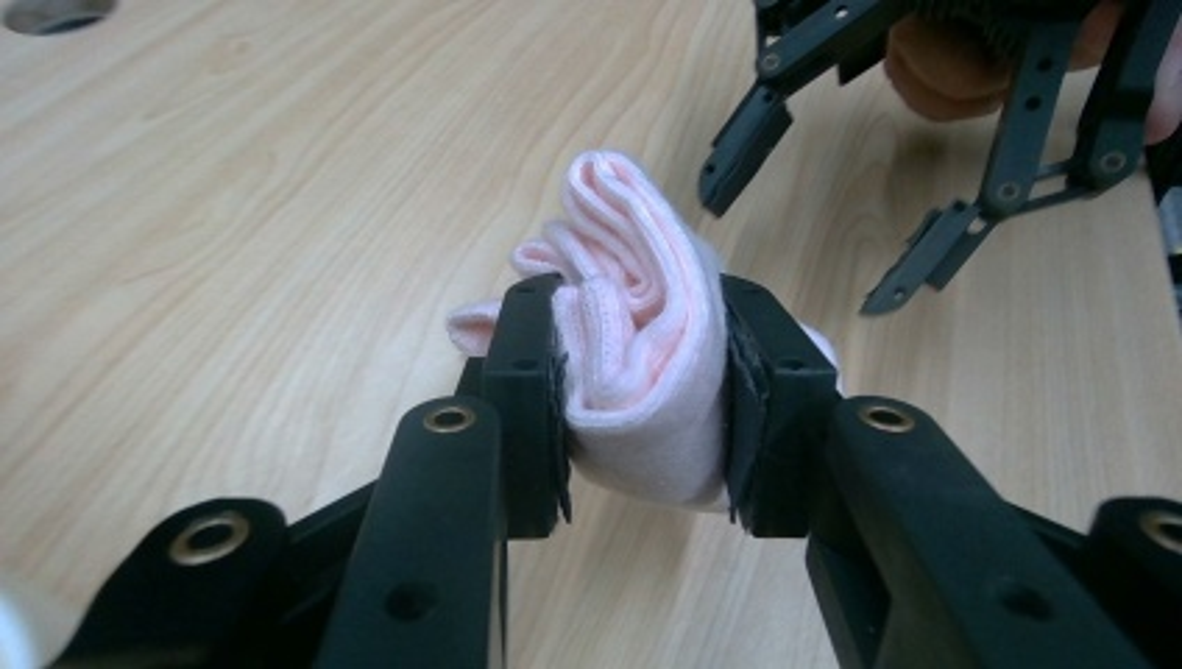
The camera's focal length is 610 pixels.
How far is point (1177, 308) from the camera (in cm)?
23.0
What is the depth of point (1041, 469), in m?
0.187
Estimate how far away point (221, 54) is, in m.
0.286
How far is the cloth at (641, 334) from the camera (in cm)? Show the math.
Real size ≈ 2.5 cm
Opposite edges: (567, 357), (724, 309)
Size in the image = sqrt((724 - 567)^2 + (357 - 309)^2) = 164 px
Depth = focal length * real size / size in the image = 610 * 2.5 / 164 = 9.3 cm
